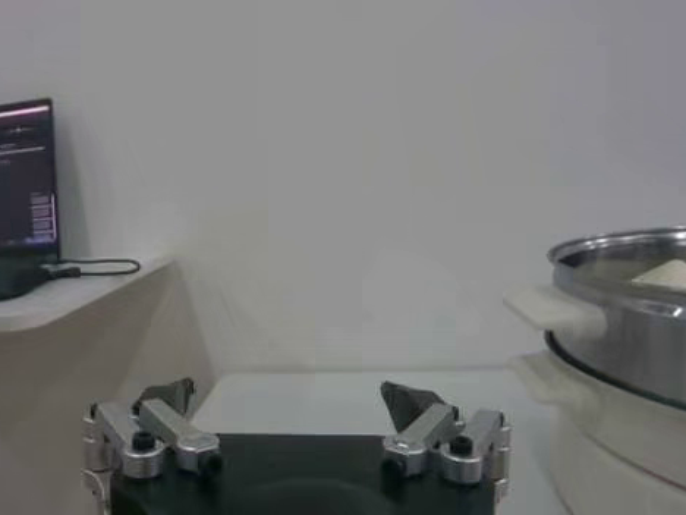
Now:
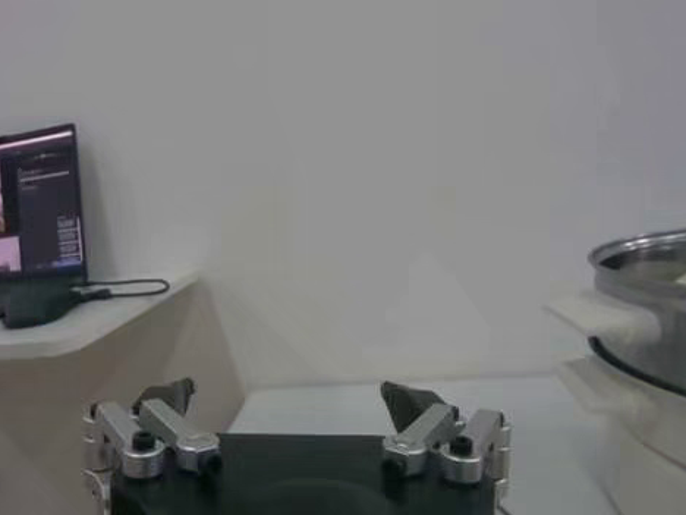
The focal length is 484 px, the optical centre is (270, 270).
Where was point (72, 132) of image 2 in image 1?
[49, 107]
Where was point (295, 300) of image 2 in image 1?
[268, 285]
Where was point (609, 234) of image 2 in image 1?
[576, 232]
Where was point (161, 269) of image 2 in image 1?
[134, 250]
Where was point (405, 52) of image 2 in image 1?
[387, 42]
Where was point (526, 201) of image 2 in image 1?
[499, 197]
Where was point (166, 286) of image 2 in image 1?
[137, 267]
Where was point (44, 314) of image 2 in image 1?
[11, 290]
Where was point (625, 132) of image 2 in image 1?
[597, 133]
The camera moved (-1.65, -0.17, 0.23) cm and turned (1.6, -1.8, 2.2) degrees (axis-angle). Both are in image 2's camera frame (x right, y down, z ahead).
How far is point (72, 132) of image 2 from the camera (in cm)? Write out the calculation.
Match in image 1: (49, 107)
Lens distortion: small
With the camera's turn undone = (49, 107) rotated by (-1.6, 1.8, -2.2) degrees = (63, 132)
Shift in x = 63 - 72 = -9 px, too small to triangulate
Estimated depth ~ 76.6 cm
